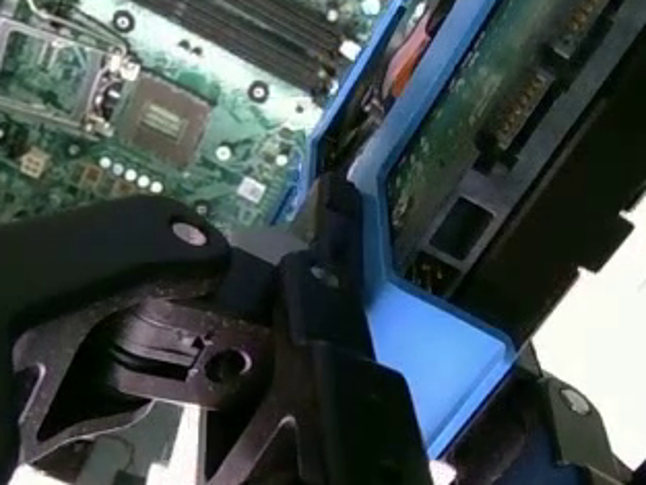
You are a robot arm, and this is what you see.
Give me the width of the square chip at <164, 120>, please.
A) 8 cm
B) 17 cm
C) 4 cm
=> C)
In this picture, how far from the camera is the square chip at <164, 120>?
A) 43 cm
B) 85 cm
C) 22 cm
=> A)
